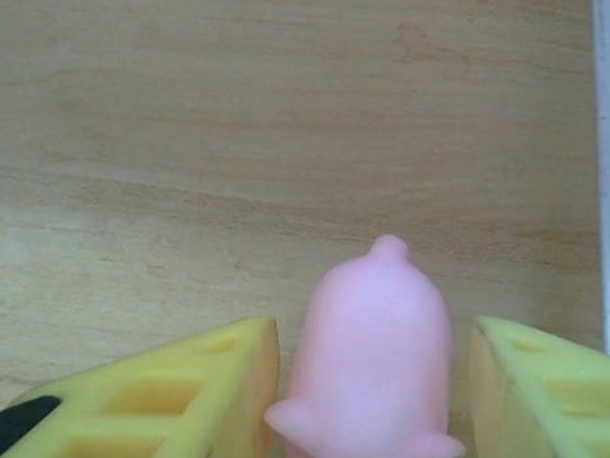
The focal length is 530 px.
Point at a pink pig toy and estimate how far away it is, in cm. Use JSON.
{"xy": [362, 411], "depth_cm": 8.0}
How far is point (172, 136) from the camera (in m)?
0.13
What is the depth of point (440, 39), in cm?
14.6
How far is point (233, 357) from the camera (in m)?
0.07
